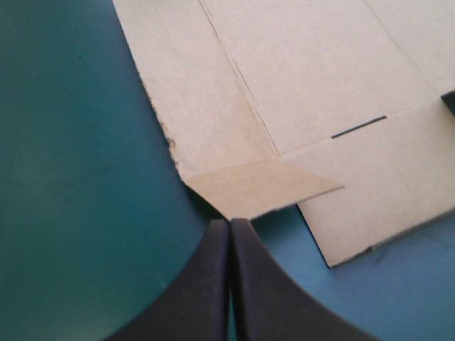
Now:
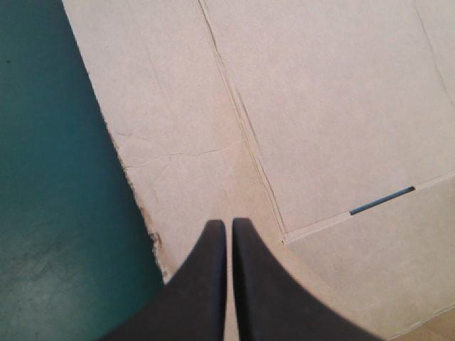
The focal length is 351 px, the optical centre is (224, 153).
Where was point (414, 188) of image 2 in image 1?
[386, 117]
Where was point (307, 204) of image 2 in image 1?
[294, 133]
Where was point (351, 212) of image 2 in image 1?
[332, 137]
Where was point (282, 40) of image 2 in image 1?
[265, 28]
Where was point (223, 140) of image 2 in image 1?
[224, 92]
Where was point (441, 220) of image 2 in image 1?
[417, 141]
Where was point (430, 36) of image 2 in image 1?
[381, 17]
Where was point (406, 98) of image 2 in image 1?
[368, 56]
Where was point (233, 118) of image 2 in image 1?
[231, 77]
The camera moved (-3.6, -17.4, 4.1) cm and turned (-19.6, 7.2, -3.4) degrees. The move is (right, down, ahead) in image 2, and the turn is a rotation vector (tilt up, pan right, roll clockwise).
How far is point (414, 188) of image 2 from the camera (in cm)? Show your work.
Match in image 1: (386, 117)
Lens distortion: small
With the camera's turn undone = (386, 117) rotated by (19.6, -7.2, 3.4) degrees = (353, 1)
Parallax in y = 1 - 188 = -187 px
Pixels from centre = 1 - 153 = -152 px
Depth = (focal length * move down - pixels from centre * move ahead) / parallax = (351 * (-17.4) - (-152) * 4.1) / (-187) = (-6107.4 - (-623.2)) / (-187) = -5484.2 / (-187) = 29.3 cm
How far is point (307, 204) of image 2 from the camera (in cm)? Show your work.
Match in image 1: (294, 133)
Lens distortion: small
With the camera's turn undone = (294, 133) rotated by (19.6, -7.2, 3.4) degrees = (257, 10)
Parallax in y = 10 - 204 = -194 px
Pixels from centre = 10 - 153 = -143 px
Depth = (focal length * move down - pixels from centre * move ahead) / parallax = (351 * (-17.4) - (-143) * 4.1) / (-194) = (-6107.4 - (-586.3)) / (-194) = -5521.1 / (-194) = 28.5 cm
